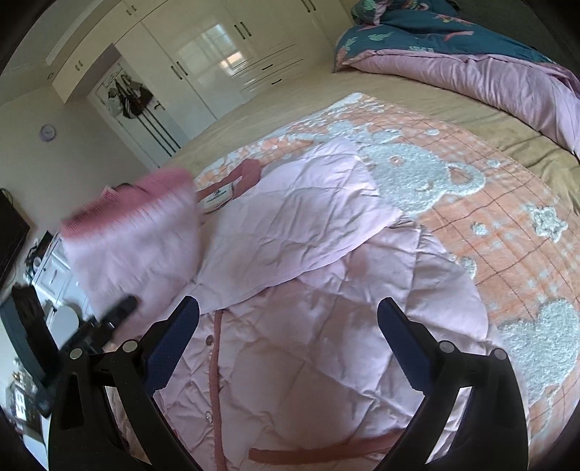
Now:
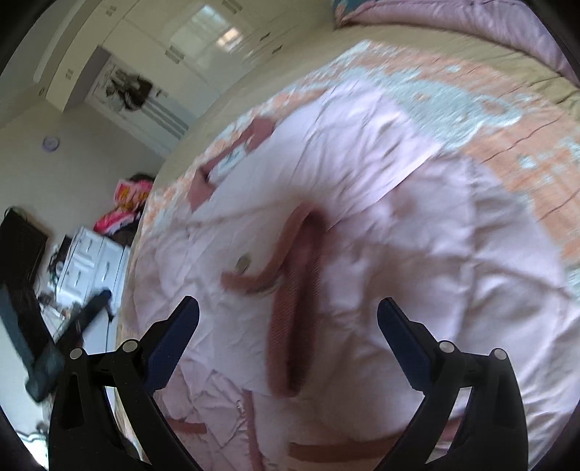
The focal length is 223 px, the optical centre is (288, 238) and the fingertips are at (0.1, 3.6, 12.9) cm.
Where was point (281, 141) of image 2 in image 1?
[264, 192]
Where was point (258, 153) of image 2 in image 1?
[243, 199]
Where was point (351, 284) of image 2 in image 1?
[306, 325]
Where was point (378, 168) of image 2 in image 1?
[341, 233]
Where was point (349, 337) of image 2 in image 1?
[302, 366]
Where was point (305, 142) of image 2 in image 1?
[284, 199]
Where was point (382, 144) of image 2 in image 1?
[348, 212]
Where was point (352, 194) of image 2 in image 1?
[316, 253]
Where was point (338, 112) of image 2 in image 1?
[317, 175]
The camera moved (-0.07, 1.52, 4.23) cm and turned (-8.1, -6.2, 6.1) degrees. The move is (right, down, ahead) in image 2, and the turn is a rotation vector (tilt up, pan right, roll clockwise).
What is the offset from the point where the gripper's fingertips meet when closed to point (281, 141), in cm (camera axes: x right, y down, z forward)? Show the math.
In image 1: (264, 192)
Lens distortion: too large to triangulate
Depth by eye ≈ 25.9 cm
Right of the camera ≈ -0.9 cm
Down from the camera ≈ -12.0 cm
Offset = (right, down, depth) - fingertips = (-0.9, -12.0, 25.9) - (0.1, 3.6, 12.9) = (-1.0, -15.6, 13.0) cm
Would closing now pinch that exact spot? no
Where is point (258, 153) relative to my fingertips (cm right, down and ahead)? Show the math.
In image 1: (243, 199)
Lens distortion: too large to triangulate
Depth by eye ≈ 27.9 cm
Right of the camera ≈ -4.0 cm
Down from the camera ≈ -11.2 cm
Offset = (right, down, depth) - fingertips = (-4.0, -11.2, 27.9) - (0.1, 3.6, 12.9) = (-4.1, -14.8, 15.0) cm
Would closing now pinch that exact spot? no
